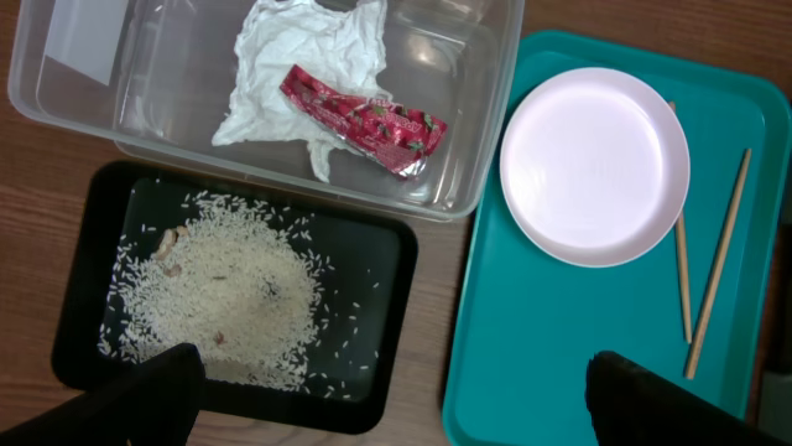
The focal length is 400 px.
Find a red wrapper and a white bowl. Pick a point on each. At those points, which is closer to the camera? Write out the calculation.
Red wrapper: pixel (397, 134), depth ≈ 33.8 cm
White bowl: pixel (595, 156), depth ≈ 39.1 cm
Comparison: 33.8 < 39.1
Closer: red wrapper
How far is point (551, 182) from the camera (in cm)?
38.7
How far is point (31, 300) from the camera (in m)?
0.35
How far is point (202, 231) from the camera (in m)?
0.36
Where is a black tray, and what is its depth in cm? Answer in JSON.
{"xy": [369, 242], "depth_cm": 37.5}
